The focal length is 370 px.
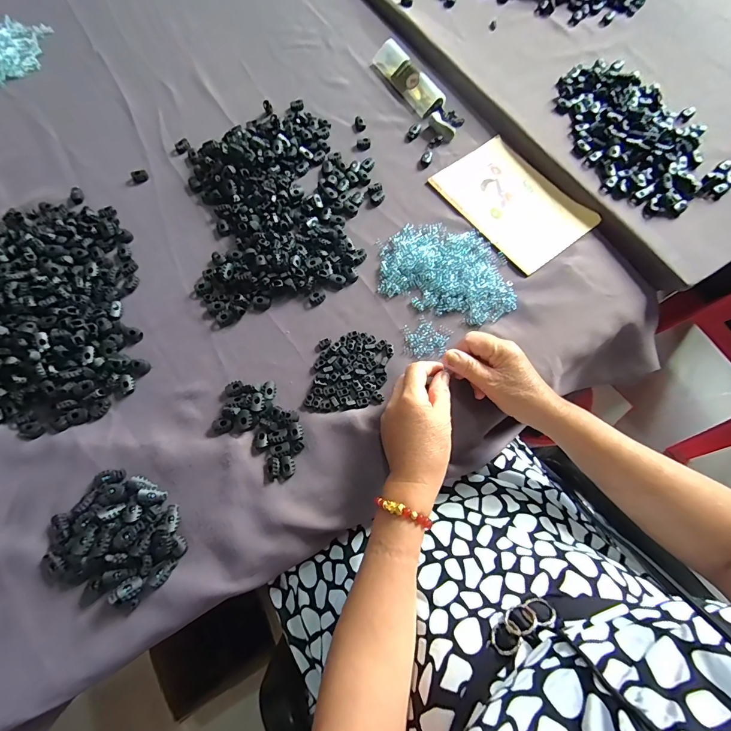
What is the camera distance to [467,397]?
43.6 centimetres

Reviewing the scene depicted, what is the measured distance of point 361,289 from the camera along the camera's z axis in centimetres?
49.7

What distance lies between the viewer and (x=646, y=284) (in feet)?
1.669

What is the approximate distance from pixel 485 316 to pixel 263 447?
317 mm

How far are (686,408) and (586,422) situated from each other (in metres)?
0.969

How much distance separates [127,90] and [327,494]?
72.8cm

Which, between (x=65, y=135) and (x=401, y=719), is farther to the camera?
(x=65, y=135)

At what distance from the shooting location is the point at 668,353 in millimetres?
1067

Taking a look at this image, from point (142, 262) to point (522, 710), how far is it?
0.600 m

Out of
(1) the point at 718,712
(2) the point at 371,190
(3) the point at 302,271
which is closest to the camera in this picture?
(1) the point at 718,712

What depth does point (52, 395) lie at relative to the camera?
16.85 inches

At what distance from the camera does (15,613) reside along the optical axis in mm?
366

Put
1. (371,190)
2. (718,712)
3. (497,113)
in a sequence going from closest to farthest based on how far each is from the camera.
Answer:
(718,712) → (371,190) → (497,113)

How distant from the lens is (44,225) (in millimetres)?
499

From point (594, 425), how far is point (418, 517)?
20.4 centimetres

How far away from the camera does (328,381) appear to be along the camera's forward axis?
0.445 meters

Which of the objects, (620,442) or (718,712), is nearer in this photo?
(718,712)

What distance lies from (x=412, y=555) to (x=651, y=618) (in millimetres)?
168

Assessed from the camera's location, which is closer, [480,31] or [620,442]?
[620,442]

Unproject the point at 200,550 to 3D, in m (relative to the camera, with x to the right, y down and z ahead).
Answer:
(-0.172, 0.193, 0.386)

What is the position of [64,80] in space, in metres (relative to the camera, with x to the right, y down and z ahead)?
(-0.511, -0.483, 0.630)

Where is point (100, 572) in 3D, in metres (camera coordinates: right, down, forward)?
(-0.263, 0.205, 0.368)

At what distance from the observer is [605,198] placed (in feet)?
1.726
